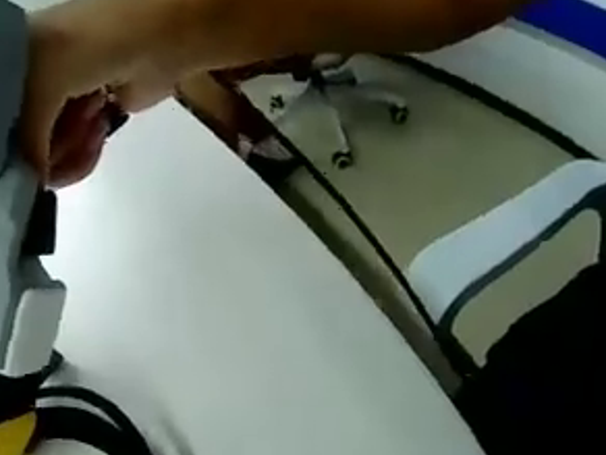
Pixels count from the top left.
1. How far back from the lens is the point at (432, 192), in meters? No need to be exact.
It's roughly 1.28m from the lens.
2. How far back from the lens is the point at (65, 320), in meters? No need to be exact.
It's roughly 0.18m from the lens.
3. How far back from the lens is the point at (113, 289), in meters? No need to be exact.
It's roughly 0.18m from the lens.
